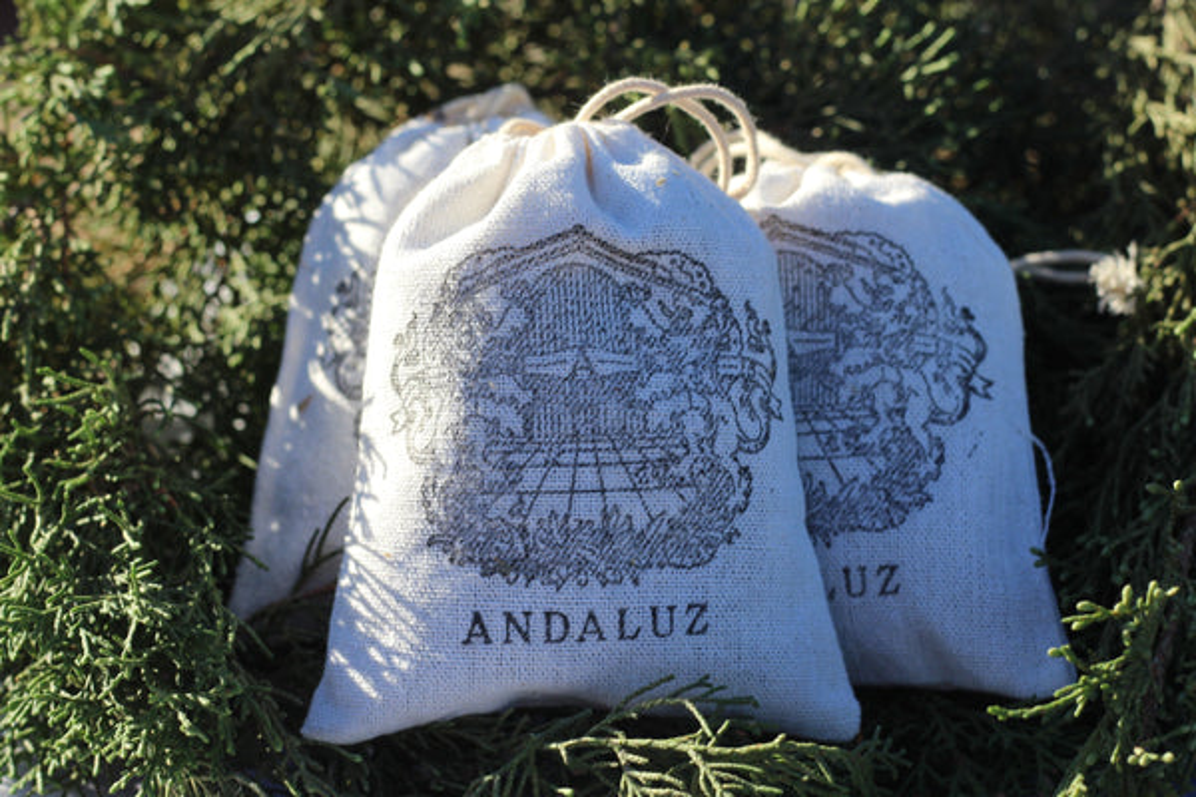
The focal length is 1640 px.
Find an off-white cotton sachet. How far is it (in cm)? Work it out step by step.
Position in the image: (575, 449)
Edge pixels: (575, 126), (575, 700)
Span in the image = 700 - 126 = 574 px
Actual span ≈ 11.0 cm
Distance = focal length × actual span / span in the image = 1640 × 11.0 / 574 = 31.4 cm
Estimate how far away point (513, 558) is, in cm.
30.8
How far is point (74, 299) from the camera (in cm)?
36.5
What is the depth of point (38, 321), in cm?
35.7
